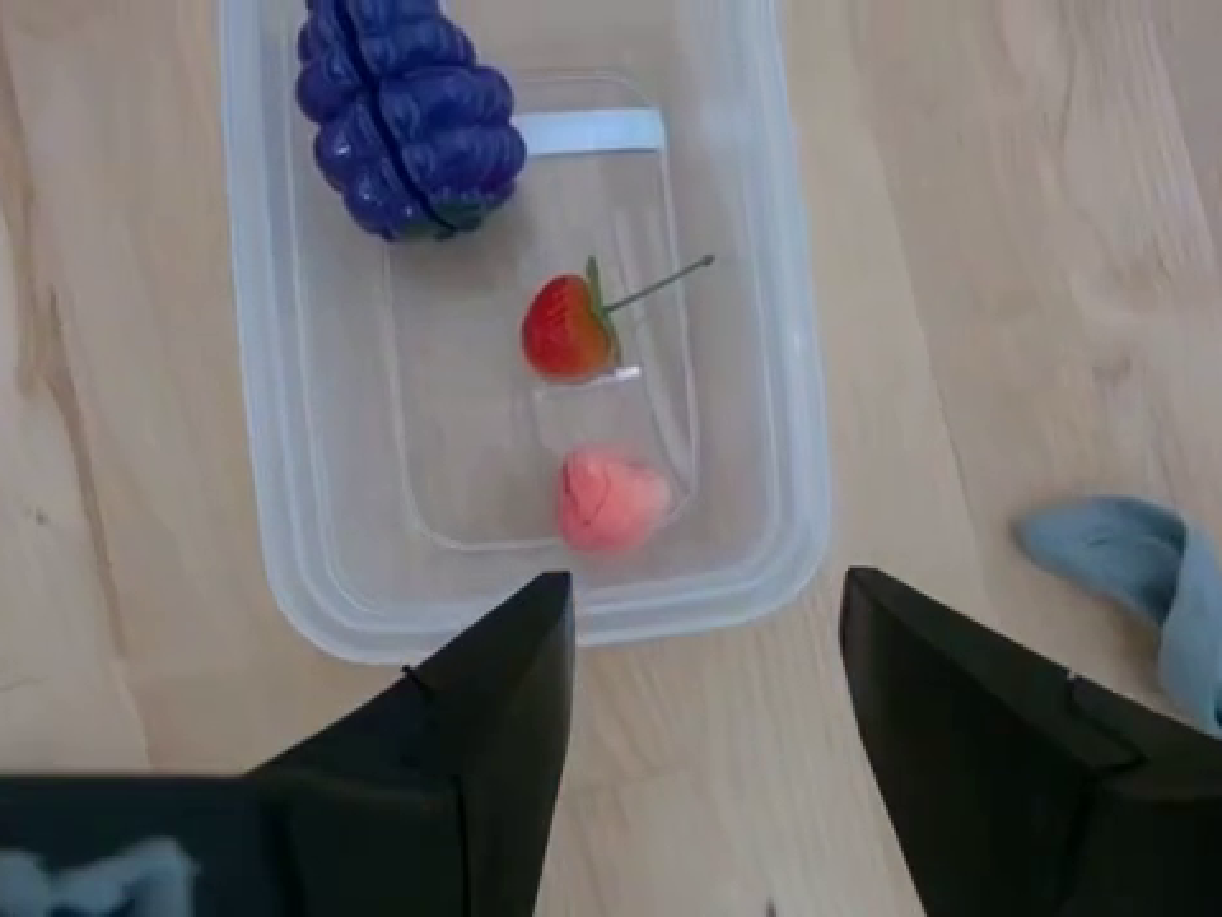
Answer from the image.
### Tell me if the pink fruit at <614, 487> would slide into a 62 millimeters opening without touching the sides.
yes

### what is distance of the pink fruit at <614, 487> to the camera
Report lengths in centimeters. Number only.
20.5

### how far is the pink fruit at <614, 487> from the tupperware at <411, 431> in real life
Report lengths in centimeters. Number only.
6.0

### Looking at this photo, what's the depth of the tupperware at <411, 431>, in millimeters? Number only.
224

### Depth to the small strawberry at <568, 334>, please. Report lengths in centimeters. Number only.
21.0

